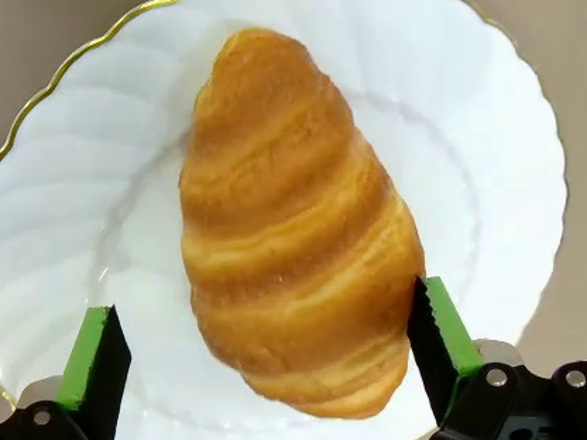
Q: How much is the width of the golden-brown bread?
[A] 4 cm [B] 7 cm [C] 10 cm
A: [B] 7 cm
Q: Estimate the distance that separates the golden-brown bread near [291, 224] and the round white scalloped plate near [67, 181].
[A] 7 cm [B] 3 cm [C] 26 cm [D] 13 cm
A: [A] 7 cm
